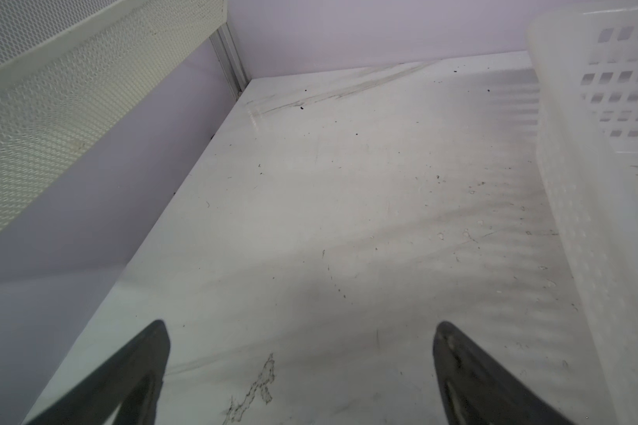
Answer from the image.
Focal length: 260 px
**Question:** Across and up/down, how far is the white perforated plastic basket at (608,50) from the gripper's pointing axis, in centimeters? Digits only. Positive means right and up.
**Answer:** (22.0, 8.5)

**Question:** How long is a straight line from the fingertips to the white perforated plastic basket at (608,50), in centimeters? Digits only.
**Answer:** 27.7

